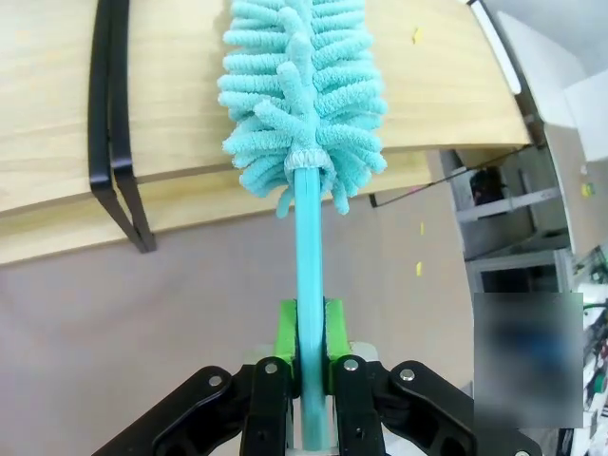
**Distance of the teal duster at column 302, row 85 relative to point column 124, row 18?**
about 13.8 cm

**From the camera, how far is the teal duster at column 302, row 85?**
about 12.1 cm

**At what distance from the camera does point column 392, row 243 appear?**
about 63.9 cm

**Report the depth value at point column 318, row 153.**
about 12.6 cm

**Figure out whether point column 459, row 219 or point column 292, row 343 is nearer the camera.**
point column 292, row 343

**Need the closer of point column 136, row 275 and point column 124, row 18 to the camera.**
point column 124, row 18

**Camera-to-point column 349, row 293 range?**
about 59.0 cm

